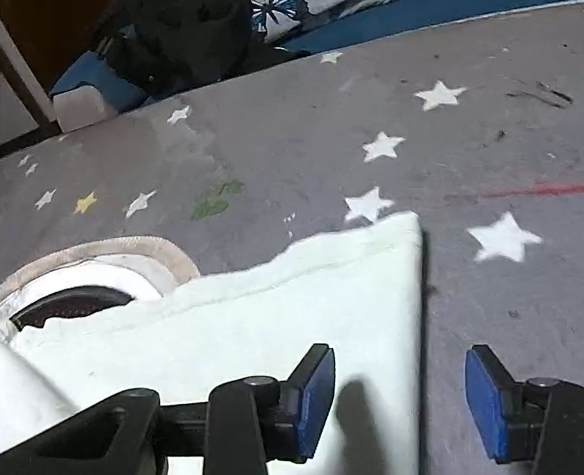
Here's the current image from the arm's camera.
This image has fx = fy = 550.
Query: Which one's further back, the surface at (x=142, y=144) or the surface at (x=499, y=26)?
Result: The surface at (x=142, y=144)
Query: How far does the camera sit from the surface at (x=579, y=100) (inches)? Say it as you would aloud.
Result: Ten inches
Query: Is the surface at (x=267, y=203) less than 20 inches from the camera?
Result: Yes
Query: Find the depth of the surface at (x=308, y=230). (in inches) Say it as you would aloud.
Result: Eleven inches
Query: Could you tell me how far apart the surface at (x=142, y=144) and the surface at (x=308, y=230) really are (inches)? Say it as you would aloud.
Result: Nine inches
